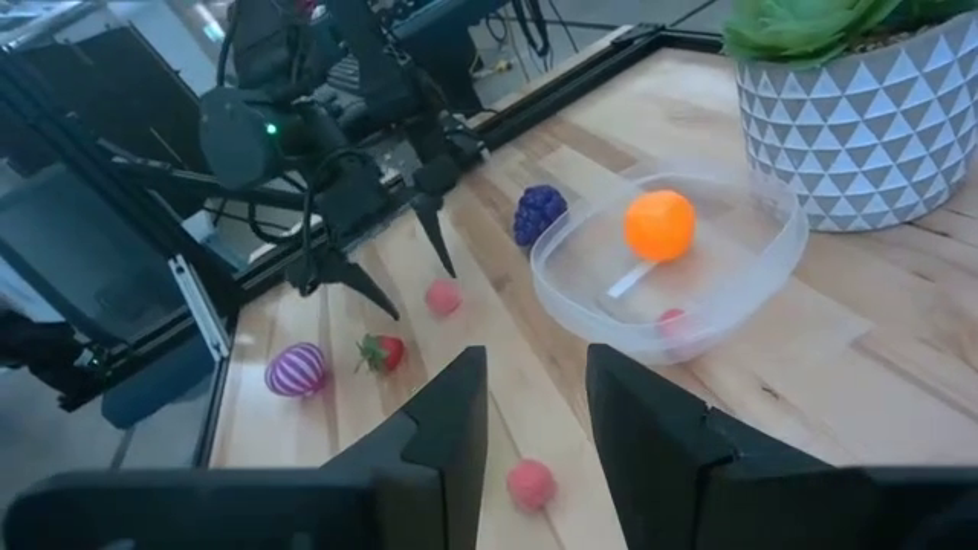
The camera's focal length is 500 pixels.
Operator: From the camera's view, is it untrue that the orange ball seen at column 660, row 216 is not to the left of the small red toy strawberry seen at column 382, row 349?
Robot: no
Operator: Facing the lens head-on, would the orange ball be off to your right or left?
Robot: left
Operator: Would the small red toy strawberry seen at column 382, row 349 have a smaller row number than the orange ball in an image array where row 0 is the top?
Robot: no
